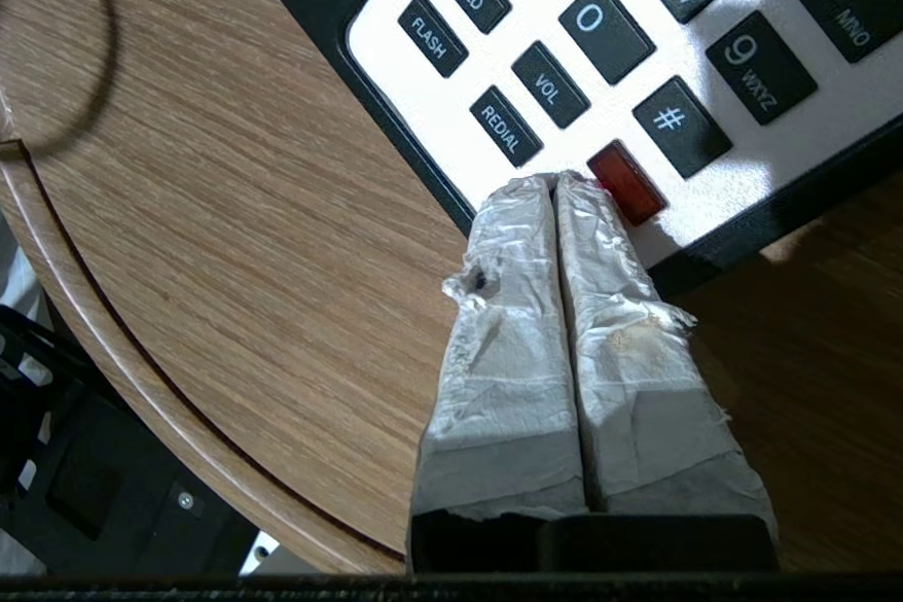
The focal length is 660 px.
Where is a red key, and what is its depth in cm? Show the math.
Pixel: (625, 182)
Endpoints: (601, 150), (650, 217)
Size in the image = sqrt((650 - 601)**2 + (217 - 150)**2) = 83 px
Physical size ~ 1.6 cm
Depth = focal length * physical size / size in the image = 660 * 1.6 / 83 = 12.7 cm
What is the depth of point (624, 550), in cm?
6.4
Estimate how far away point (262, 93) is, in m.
0.189
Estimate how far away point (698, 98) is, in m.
0.113
